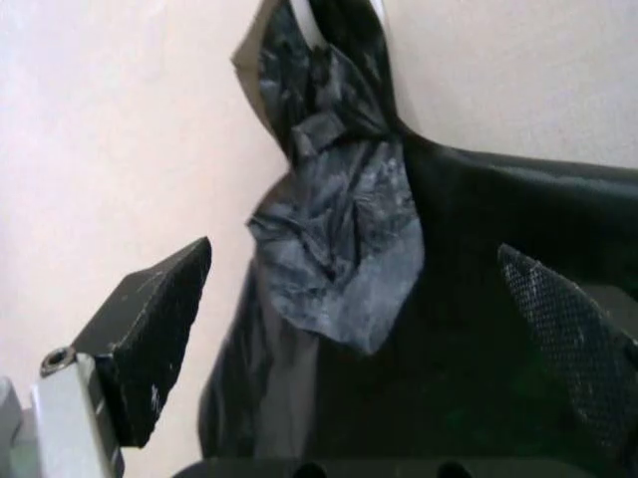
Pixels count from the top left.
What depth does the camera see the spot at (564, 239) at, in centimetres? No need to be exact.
12 cm
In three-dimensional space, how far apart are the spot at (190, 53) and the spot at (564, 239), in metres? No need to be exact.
0.20 m
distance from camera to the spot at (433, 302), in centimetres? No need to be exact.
14 cm
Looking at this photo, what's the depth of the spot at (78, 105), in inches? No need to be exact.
9 in
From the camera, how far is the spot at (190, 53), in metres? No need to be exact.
0.19 m
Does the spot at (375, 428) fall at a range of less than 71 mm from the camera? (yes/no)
No
